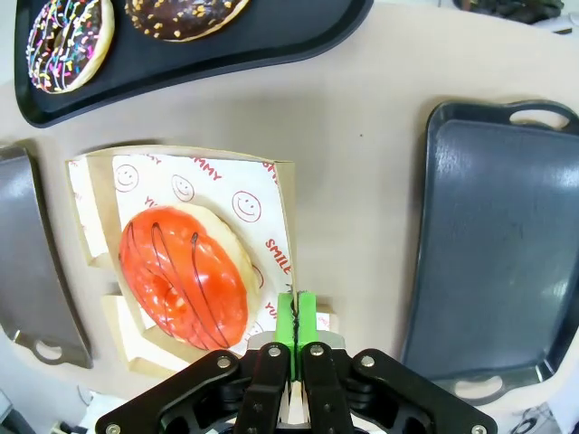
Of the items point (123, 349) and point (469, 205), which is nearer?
point (469, 205)

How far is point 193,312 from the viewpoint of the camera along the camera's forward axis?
0.524 feet

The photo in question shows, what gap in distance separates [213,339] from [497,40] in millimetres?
376

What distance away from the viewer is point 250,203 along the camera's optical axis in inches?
5.75

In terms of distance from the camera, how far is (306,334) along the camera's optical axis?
0.119 m

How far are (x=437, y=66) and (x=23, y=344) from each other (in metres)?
0.835

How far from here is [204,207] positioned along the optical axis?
0.154 metres

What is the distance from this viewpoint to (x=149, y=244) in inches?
6.05

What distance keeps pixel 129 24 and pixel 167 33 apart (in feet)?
0.246

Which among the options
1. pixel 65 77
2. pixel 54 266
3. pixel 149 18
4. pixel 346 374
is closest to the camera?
pixel 346 374

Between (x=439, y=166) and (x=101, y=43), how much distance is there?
0.381 metres

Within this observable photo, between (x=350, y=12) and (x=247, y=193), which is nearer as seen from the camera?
(x=247, y=193)

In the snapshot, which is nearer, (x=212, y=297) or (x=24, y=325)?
(x=212, y=297)

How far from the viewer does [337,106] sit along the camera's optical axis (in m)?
0.306

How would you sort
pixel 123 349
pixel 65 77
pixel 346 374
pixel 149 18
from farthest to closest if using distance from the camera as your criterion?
pixel 123 349, pixel 65 77, pixel 149 18, pixel 346 374

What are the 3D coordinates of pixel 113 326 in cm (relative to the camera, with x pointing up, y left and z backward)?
(-15.4, 26.5, -42.7)

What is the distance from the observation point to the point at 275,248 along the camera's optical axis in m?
0.151

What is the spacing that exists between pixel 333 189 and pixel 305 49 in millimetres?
144

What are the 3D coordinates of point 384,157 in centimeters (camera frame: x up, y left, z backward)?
(6.7, -9.6, -31.8)

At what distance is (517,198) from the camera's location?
307mm

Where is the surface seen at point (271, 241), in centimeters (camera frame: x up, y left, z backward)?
(-0.8, 0.8, -15.0)

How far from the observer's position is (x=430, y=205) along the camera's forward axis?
324 mm

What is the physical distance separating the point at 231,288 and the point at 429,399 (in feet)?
0.327
